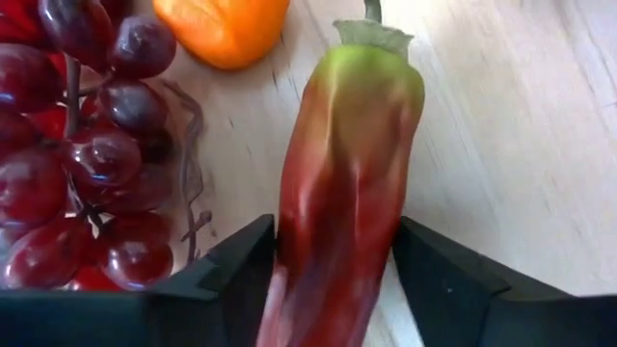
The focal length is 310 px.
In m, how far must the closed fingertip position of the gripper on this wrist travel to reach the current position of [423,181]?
0.035

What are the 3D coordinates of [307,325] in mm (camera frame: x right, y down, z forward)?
(-1, 42, 87)

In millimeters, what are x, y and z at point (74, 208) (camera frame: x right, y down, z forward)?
(-65, 9, 85)

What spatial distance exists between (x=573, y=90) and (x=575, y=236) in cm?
5.1

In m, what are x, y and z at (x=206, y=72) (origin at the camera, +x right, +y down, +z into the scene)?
(-0.038, -0.038, 0.115)

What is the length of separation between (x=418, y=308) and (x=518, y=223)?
5.4 centimetres

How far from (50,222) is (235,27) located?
73mm

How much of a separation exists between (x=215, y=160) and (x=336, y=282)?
0.063m

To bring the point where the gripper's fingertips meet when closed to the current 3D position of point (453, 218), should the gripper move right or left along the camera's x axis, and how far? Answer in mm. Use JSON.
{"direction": "right", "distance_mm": 41}

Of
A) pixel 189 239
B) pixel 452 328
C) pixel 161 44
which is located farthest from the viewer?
pixel 189 239

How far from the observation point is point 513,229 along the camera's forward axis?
110 millimetres

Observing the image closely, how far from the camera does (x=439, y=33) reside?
111 mm

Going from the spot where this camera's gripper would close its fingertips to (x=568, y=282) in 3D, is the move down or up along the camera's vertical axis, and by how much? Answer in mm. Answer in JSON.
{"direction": "down", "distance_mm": 19}

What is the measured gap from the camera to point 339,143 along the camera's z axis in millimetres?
81

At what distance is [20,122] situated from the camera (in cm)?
7.9

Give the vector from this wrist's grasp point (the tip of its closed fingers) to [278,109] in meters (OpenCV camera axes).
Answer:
(-0.022, -0.043, 0.005)

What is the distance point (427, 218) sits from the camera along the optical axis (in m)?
0.112

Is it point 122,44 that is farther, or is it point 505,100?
point 505,100

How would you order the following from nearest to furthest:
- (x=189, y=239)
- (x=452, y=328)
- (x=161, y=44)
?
(x=452, y=328)
(x=161, y=44)
(x=189, y=239)

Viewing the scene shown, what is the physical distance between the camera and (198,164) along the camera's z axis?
116 mm

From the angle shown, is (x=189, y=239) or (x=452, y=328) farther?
(x=189, y=239)

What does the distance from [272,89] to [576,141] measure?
10.9cm

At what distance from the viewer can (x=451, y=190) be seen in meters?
0.111

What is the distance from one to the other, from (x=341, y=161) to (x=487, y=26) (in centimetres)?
7.9

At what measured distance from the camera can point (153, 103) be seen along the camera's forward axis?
0.094m

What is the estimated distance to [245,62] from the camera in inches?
4.03
